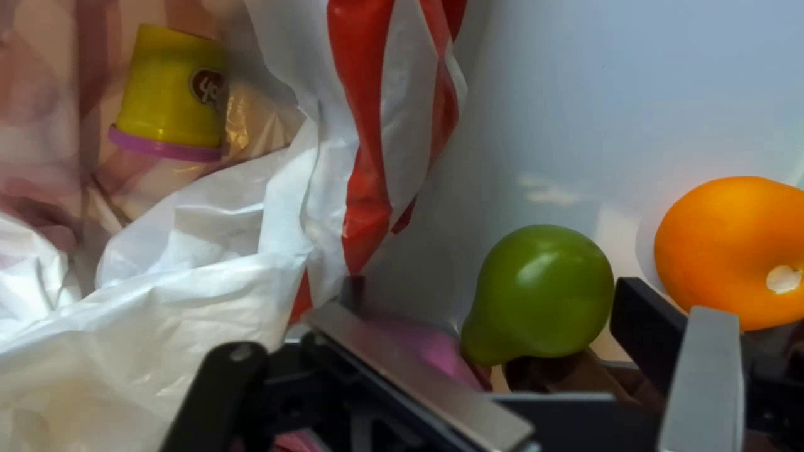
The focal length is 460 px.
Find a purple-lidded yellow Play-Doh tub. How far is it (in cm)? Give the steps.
Position in the image: (172, 93)
Endpoints: (162, 157), (191, 34)
Span in pixels = √((191 − 162)² + (157 − 34)²) = 126 px
True span ≈ 5.7 cm
Depth = focal length × true span ÷ span in pixels = 460 × 5.7 ÷ 126 = 20.8 cm
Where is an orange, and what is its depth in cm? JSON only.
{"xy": [729, 245], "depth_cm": 21.1}
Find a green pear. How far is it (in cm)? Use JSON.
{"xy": [540, 289], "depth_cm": 16.7}
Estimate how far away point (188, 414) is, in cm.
8.6
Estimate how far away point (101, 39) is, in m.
0.223
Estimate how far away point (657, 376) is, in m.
0.134
